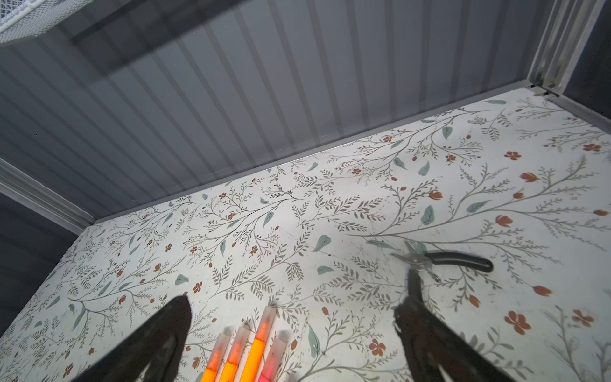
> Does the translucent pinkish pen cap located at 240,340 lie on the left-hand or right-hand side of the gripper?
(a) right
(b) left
b
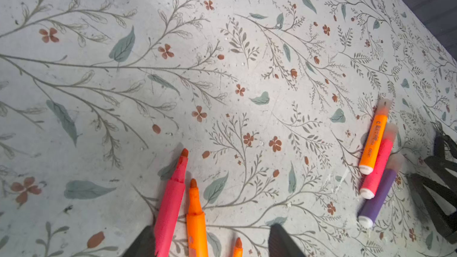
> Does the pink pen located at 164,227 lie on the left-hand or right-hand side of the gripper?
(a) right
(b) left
b
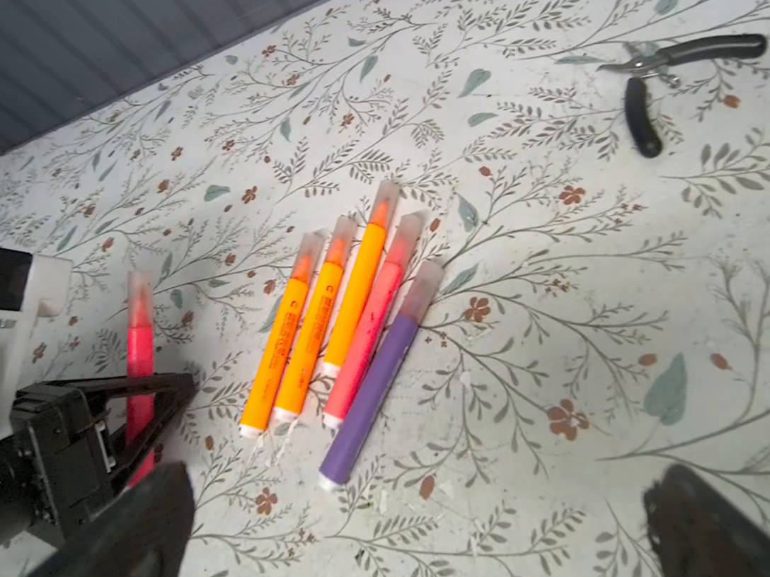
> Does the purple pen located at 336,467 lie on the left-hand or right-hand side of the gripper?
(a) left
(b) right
a
